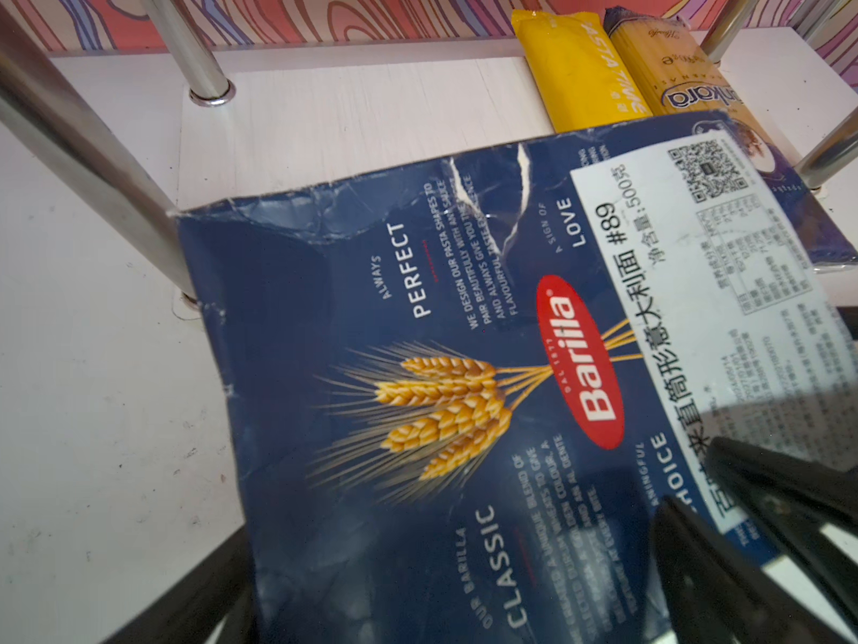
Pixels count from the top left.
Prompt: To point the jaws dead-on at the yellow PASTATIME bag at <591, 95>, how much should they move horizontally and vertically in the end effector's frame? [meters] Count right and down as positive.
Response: [+0.093, -0.105]

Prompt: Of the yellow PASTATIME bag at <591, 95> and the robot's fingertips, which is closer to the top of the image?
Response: the yellow PASTATIME bag at <591, 95>

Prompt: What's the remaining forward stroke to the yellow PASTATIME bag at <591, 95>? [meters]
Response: 0.256

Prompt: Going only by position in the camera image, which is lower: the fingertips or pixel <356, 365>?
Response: the fingertips

